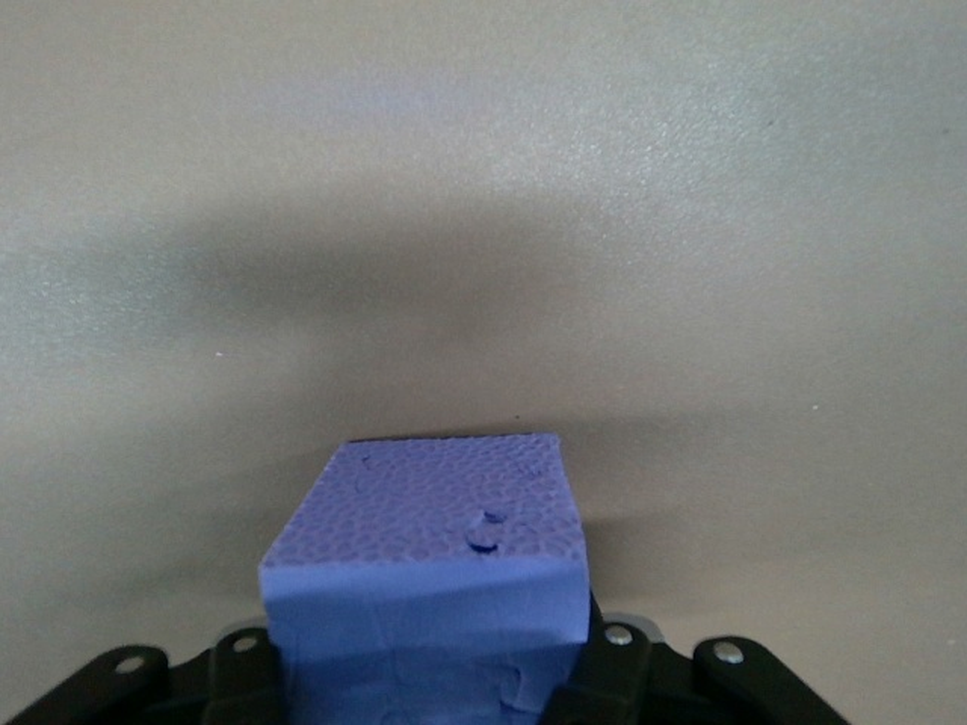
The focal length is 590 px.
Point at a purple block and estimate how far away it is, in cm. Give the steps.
Position in the image: (425, 577)
Endpoints: (262, 590), (587, 576)
Size in the image = sqrt((587 - 262)^2 + (590 - 576)^2) = 325 px
True size: about 5.8 cm
Distance from the camera = focal length * true size / size in the image = 590 * 5.8 / 325 = 10.5 cm
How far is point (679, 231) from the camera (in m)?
0.144
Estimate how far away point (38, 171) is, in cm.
14.2
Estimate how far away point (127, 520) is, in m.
0.166
